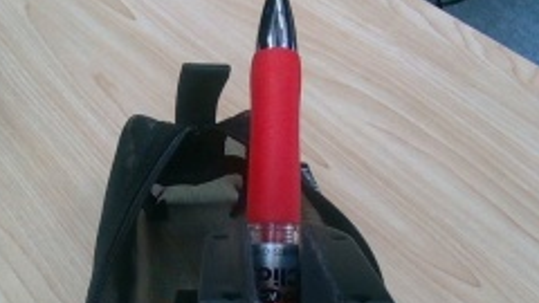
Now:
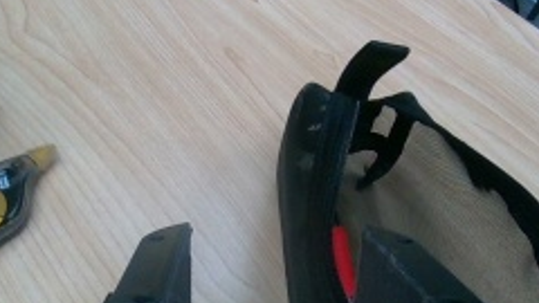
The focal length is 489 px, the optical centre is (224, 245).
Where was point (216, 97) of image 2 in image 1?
[81, 131]
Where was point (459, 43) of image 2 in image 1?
[355, 37]
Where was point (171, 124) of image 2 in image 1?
[28, 168]
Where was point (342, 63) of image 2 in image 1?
hidden
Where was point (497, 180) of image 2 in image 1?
[323, 209]
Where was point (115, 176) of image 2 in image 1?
out of view
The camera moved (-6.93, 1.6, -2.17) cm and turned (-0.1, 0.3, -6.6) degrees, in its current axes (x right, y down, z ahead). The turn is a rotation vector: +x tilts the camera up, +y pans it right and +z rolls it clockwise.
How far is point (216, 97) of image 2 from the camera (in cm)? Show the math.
Same point in image 1: (81, 131)
Lens distortion: small
Without the rotation = (81, 131) rotated by (0.1, -0.3, 6.6) degrees = (92, 114)
Disparity in x = 92 − 216 = -124 px
Pixels from centre = 92 − 224 = -132 px
Depth = (focal length × move right − pixels from centre × move ahead) / disparity = (489 × (-6.93) − (-132) × (-2.17)) / (-124) = (-3388.77 − 286.44) / (-124) = -3675.21 / (-124) = 29.6 cm
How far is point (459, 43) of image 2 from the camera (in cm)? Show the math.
Same point in image 1: (355, 37)
Lens distortion: small
Without the rotation = (355, 37) rotated by (0.1, -0.3, 6.6) degrees = (375, 53)
Disparity in x = 375 − 459 = -84 px
Pixels from centre = 375 − 224 = 151 px
Depth = (focal length × move right − pixels from centre × move ahead) / disparity = (489 × (-6.93) − 151 × (-2.17)) / (-84) = (-3388.77 − (-327.67)) / (-84) = -3061.1 / (-84) = 36.4 cm
